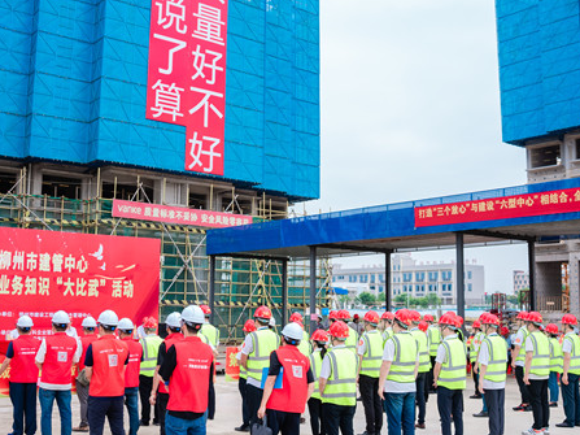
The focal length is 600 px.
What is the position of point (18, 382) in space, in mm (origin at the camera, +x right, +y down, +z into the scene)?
(-4506, 2737, 9713)

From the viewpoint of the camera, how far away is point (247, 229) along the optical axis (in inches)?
1036

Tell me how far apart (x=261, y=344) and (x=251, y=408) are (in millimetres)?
1044

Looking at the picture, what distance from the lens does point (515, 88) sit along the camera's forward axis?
50.5 metres

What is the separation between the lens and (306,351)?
407 inches

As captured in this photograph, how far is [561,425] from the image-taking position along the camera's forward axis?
11.8m

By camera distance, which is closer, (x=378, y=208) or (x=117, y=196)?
(x=378, y=208)

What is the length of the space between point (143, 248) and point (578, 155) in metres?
38.7

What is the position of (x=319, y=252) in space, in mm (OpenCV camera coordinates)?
(1336, 1592, 27139)

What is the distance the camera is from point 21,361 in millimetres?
9563

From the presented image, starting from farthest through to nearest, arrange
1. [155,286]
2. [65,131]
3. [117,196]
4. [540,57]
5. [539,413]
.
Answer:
[540,57]
[117,196]
[65,131]
[155,286]
[539,413]

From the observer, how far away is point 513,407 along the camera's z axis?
1423 cm

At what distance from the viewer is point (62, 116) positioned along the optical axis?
34.1 metres

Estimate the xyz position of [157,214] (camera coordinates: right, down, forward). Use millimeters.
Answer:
(-7011, -132, 31443)

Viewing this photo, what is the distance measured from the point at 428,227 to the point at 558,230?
463 cm

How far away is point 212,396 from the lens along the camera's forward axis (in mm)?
7057

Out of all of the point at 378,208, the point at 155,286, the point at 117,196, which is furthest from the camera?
the point at 117,196

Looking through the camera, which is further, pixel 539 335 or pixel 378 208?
pixel 378 208

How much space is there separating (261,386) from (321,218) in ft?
46.8

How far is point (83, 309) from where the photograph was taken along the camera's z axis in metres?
23.1

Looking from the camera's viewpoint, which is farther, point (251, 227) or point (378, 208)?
point (251, 227)

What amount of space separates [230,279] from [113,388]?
96.7 ft

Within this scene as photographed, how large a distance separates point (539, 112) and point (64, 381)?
1861 inches
